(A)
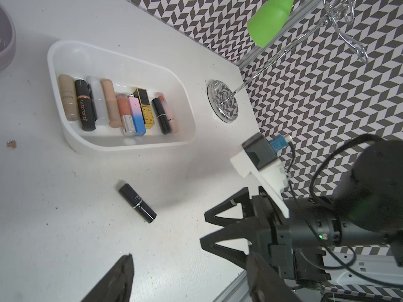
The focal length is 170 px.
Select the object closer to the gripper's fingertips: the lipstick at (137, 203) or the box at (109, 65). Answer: the lipstick
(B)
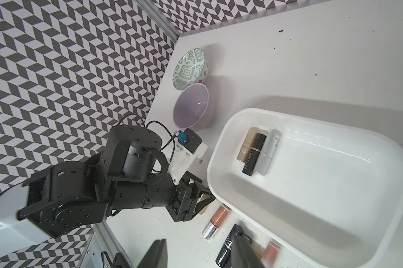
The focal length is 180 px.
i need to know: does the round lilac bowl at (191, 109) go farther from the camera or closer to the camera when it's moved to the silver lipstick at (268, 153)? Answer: closer
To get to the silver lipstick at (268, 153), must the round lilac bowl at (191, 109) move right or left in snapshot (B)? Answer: right
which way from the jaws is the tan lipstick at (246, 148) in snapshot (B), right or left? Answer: right
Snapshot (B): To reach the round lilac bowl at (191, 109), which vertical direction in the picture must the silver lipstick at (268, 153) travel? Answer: up
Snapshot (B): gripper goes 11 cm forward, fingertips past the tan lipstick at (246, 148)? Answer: no
